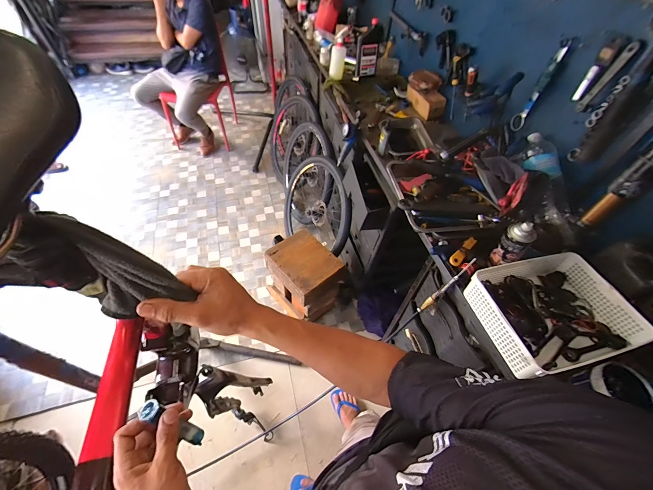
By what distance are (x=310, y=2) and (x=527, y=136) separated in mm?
2121

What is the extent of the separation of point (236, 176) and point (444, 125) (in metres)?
1.61

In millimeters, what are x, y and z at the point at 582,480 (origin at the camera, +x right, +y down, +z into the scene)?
(159, 146, 180)

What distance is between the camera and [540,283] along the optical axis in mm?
765

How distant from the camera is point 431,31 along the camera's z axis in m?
1.28

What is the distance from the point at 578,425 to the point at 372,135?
122.5 centimetres

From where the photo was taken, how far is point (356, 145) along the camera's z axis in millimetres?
1314

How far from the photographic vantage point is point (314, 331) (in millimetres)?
399

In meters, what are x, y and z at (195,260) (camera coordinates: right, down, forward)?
(-0.823, 0.096, 1.815)

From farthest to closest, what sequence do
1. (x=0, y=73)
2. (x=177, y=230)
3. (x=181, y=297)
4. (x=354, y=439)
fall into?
(x=177, y=230)
(x=354, y=439)
(x=181, y=297)
(x=0, y=73)

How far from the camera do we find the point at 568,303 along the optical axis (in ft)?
2.44

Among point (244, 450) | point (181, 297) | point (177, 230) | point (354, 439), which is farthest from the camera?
point (177, 230)

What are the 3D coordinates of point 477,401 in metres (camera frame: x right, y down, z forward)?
(0.148, 0.154, 0.285)

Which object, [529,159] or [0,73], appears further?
[529,159]

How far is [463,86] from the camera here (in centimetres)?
112.3

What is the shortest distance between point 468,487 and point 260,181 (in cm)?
231.3

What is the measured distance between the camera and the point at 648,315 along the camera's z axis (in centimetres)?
66.8

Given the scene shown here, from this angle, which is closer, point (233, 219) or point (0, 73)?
point (0, 73)

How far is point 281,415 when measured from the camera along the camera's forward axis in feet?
4.34

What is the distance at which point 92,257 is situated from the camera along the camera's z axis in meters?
0.30

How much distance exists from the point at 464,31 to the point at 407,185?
2.340 ft

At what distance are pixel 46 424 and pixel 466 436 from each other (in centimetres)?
181.1

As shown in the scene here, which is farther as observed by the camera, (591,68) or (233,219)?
(233,219)
